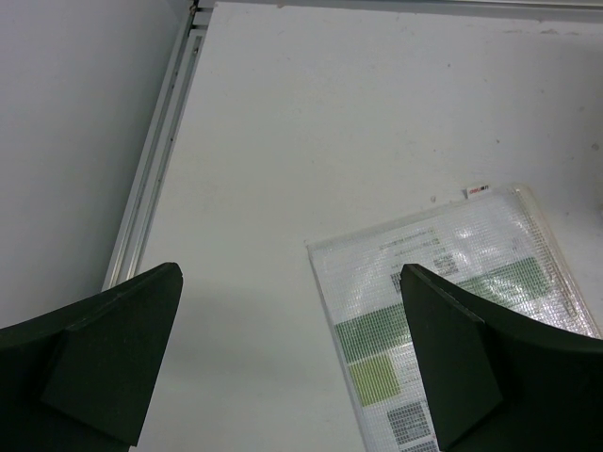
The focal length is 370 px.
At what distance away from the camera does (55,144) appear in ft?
1.340

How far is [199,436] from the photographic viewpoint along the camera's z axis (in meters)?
0.349

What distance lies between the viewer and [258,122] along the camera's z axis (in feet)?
1.423

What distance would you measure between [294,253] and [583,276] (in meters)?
0.281

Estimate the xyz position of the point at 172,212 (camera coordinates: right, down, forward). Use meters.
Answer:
(-0.149, -0.021, 0.417)

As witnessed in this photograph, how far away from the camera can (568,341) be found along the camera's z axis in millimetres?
69

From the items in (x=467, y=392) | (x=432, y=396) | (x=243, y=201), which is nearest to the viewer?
(x=467, y=392)

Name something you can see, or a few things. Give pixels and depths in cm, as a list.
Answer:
- sleeved sheet (375,330): 35.5 cm

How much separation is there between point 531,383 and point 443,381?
0.045 m

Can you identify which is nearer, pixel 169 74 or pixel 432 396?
pixel 432 396

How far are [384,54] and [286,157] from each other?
0.176 metres

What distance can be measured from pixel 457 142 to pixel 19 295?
0.500 meters

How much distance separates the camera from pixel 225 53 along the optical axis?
18.37 inches

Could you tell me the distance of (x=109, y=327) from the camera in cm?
9.7

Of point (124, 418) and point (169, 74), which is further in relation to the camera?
point (169, 74)

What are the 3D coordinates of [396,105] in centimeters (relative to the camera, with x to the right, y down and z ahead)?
(10.5, -14.3, 42.0)

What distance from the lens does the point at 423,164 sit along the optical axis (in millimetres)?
397

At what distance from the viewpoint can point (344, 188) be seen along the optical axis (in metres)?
0.400
